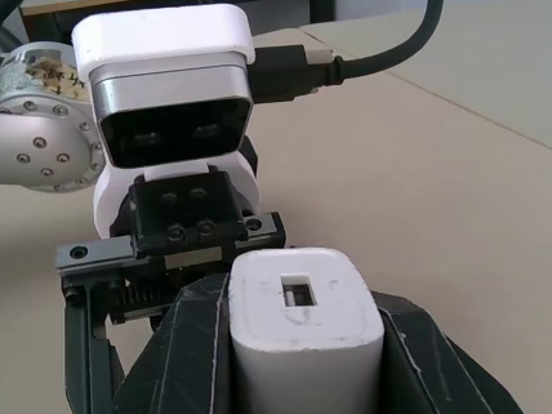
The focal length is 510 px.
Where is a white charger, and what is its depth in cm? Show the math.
Position in the image: (305, 320)
Opposite edges: (238, 399), (375, 395)
Apparent size = √((375 - 238)² + (399 - 395)²) = 137 px
Actual size ≈ 2.0 cm
Depth = focal length × actual size / apparent size = 510 × 2.0 / 137 = 7.4 cm
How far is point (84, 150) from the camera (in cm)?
23.6
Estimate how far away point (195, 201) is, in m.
0.174
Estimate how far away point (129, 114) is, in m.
0.129
